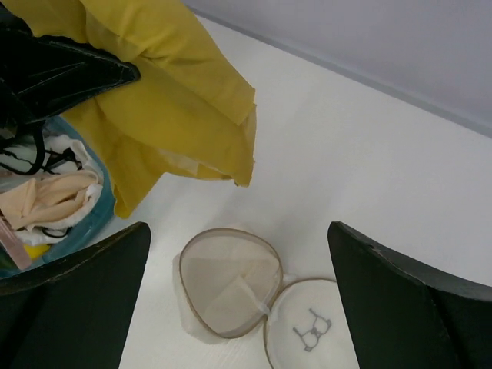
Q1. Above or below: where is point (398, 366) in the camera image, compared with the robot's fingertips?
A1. below

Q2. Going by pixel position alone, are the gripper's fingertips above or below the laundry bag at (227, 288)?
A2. above

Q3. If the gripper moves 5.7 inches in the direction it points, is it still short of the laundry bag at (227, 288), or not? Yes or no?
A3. no

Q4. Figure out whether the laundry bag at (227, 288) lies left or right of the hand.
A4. left

